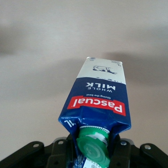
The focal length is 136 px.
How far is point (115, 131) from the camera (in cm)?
12.1
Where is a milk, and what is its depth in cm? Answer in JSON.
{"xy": [100, 95], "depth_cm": 14.7}
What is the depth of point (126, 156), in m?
0.094
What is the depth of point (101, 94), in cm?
14.8
